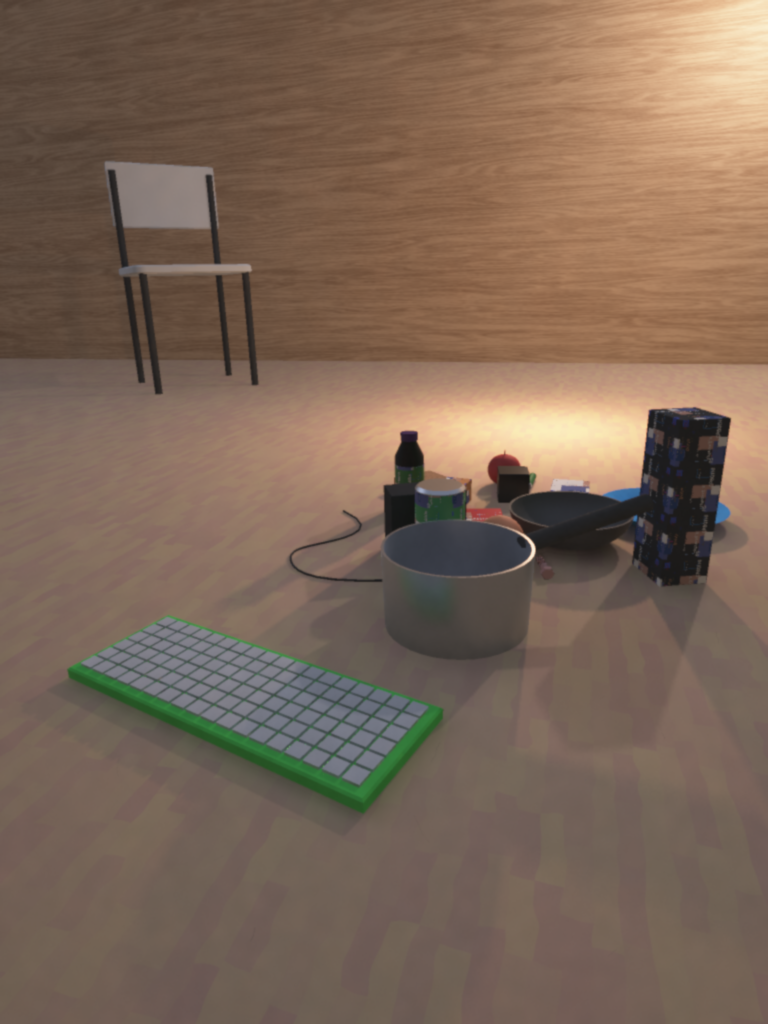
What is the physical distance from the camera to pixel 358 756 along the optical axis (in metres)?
0.521

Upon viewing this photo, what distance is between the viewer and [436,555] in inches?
32.08

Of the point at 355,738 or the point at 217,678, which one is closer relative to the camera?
the point at 355,738

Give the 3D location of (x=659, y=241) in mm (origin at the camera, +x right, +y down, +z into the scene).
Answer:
(1203, -1181, 2846)

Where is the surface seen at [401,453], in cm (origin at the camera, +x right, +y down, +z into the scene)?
(2.9, -9.9, 109.8)

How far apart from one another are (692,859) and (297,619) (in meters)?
0.466

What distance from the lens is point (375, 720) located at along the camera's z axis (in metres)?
0.561

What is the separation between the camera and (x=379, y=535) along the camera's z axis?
102.3 centimetres

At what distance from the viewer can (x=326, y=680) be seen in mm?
620

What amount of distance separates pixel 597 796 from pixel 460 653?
21.1cm

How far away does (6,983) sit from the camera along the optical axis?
14.61 inches

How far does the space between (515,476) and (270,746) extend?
733 mm

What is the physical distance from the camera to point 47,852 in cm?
45.8

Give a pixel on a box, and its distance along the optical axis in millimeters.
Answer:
(680, 494), 790 millimeters

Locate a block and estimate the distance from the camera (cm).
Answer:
(512, 482), 114.4 cm

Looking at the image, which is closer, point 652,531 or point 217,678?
point 217,678

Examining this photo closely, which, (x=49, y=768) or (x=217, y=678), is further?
(x=217, y=678)

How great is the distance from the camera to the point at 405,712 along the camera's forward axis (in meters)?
0.573

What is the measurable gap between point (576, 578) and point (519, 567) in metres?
0.226
